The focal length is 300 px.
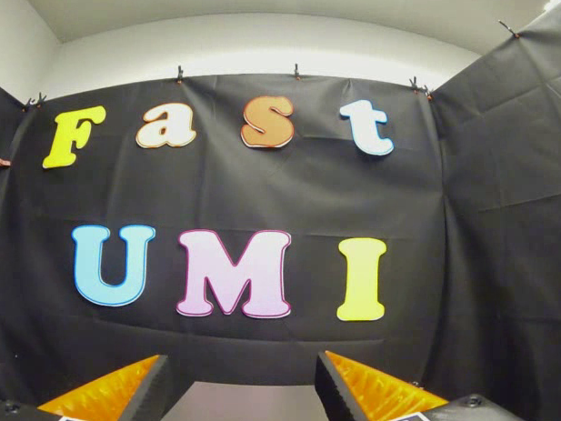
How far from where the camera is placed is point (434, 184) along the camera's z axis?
3.214 ft

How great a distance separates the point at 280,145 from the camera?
1040 millimetres

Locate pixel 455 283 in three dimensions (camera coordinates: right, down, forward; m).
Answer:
(0.573, 0.252, 0.820)

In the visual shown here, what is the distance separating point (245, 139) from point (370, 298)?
74.9cm

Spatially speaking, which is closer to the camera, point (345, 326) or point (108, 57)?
point (345, 326)

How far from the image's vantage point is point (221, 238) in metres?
0.911

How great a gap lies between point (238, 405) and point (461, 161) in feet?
3.377

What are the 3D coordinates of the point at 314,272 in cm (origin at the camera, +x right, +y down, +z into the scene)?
(10.5, 21.4, 88.6)

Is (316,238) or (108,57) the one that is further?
(108,57)

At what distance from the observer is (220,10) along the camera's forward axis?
80.24 inches

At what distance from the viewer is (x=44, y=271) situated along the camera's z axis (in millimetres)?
824

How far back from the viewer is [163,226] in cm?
91.3

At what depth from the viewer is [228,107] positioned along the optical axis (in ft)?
3.574

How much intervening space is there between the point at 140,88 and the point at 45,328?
1.211 metres

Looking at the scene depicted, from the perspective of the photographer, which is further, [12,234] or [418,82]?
[418,82]

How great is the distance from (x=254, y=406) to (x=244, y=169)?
0.825 meters

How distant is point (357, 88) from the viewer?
1.155 m

